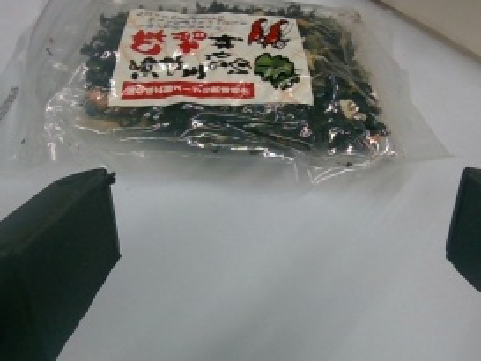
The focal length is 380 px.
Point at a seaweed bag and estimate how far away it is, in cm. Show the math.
Location: (214, 74)
Edge pixels: (25, 71), (408, 97)
Span in pixels = sqrt((408 - 25)^2 + (97 - 71)^2) = 384 px
Real span: about 25.4 cm
Distance from the camera = focal length * real span / span in pixels = 380 * 25.4 / 384 = 25.1 cm
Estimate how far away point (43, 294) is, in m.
0.07
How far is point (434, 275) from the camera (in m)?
0.20
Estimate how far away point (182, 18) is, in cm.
26.9
